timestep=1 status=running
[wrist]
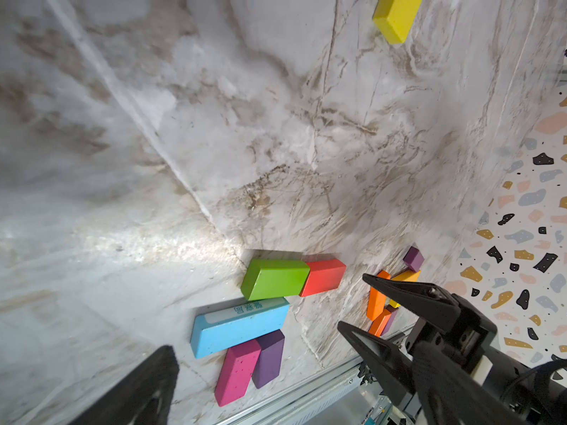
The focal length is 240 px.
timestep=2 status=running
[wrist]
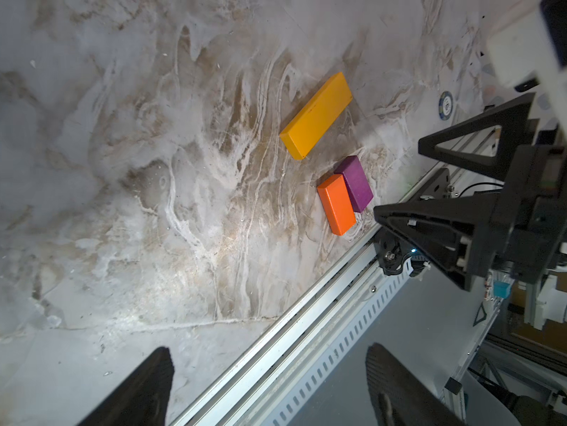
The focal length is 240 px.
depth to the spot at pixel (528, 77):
129 millimetres
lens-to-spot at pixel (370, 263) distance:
351 millimetres
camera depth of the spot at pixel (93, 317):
162 millimetres
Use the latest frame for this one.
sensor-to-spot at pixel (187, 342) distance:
206 millimetres
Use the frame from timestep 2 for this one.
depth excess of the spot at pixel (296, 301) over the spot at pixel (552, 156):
124 millimetres
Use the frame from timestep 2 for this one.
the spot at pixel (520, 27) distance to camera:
121 millimetres
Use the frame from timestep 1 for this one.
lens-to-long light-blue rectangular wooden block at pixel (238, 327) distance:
196 millimetres
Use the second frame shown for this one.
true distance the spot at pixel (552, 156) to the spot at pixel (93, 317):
313 millimetres
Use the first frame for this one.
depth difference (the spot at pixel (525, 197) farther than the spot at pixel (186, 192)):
500 millimetres
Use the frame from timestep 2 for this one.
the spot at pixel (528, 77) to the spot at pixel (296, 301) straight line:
241 millimetres
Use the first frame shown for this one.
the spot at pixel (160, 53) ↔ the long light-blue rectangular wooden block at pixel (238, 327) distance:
178 millimetres
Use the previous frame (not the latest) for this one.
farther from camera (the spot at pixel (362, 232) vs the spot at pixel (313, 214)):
the spot at pixel (362, 232)
